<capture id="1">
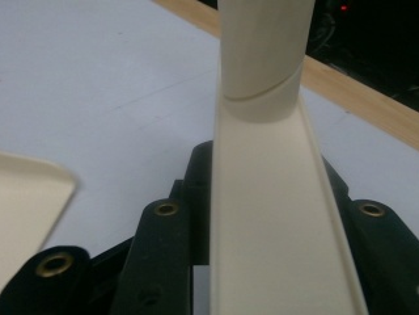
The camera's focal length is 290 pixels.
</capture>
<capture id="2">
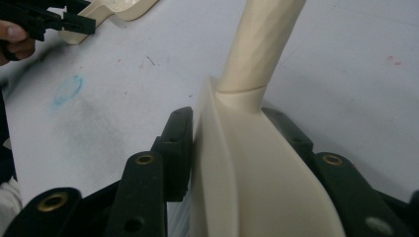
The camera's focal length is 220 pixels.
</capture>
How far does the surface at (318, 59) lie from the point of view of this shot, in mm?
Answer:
168 mm
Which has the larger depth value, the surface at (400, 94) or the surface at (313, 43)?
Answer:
the surface at (313, 43)
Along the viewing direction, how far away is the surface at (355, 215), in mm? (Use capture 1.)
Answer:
70 mm
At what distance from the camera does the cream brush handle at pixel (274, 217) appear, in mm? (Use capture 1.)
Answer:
73 mm
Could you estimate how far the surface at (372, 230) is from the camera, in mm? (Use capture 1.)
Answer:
64 mm
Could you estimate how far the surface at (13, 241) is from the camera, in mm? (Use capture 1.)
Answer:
143 mm
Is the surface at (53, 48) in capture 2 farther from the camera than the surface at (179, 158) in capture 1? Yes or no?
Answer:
yes
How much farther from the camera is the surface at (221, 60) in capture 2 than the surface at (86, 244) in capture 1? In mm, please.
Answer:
60 mm
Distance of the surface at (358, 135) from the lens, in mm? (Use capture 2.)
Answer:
135 mm
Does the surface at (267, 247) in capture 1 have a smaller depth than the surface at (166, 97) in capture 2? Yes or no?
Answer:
yes
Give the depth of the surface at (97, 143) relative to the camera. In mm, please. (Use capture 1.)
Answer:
192 mm
